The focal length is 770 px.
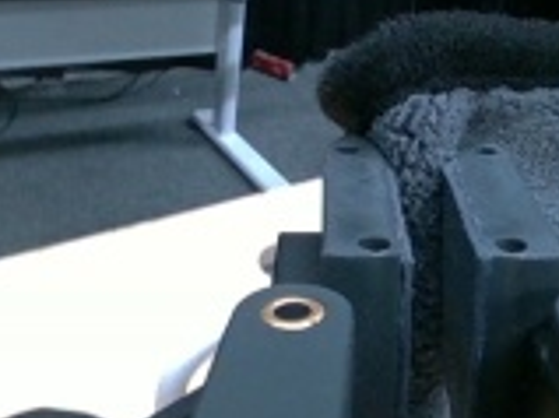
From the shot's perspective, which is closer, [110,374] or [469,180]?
[469,180]

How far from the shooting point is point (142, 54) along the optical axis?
5.939ft

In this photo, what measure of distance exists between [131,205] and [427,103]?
1619mm

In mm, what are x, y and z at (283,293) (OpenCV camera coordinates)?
(0, 8, 74)

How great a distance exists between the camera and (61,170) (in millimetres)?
1775

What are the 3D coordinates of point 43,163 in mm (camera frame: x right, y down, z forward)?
(-535, -108, 1786)

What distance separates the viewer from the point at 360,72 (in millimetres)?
108

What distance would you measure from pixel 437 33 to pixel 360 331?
0.056 meters

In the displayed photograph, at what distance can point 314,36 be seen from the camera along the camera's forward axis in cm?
247.7

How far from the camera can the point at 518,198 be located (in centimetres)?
8.7

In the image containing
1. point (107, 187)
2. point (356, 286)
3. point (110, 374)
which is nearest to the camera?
point (356, 286)

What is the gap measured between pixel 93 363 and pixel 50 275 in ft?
0.273

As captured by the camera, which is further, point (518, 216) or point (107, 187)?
point (107, 187)

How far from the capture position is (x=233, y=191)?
1.785m

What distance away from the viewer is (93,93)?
212.4 cm

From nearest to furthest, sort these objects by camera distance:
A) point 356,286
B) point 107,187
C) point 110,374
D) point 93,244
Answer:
point 356,286, point 110,374, point 93,244, point 107,187

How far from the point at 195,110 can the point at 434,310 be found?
204.2 cm

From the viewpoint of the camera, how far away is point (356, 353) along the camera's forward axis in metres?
0.078

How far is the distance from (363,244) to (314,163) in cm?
188.0

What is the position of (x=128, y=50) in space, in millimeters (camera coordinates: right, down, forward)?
(-350, -372, 1790)

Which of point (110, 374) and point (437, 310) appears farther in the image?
point (110, 374)

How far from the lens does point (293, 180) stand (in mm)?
1867
